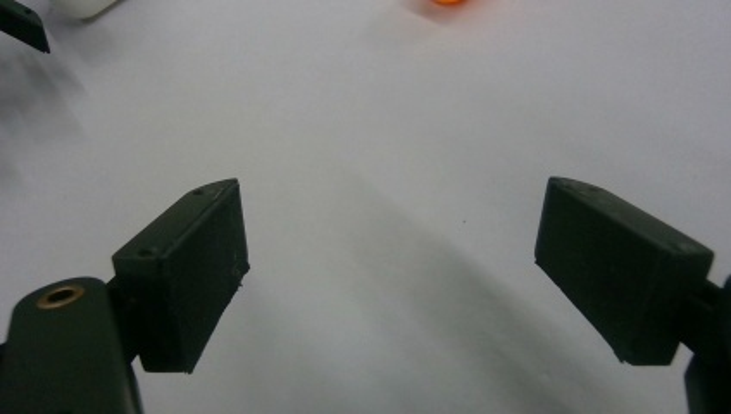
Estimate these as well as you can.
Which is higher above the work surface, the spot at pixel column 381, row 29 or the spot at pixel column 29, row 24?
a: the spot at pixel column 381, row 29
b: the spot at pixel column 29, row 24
b
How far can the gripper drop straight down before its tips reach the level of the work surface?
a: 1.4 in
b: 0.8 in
a
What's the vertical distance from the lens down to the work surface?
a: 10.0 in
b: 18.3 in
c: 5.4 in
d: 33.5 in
c
